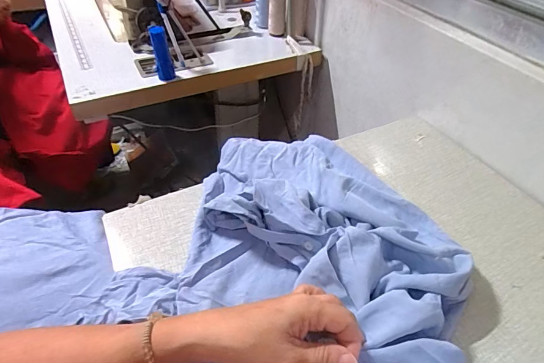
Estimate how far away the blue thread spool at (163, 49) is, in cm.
68.5
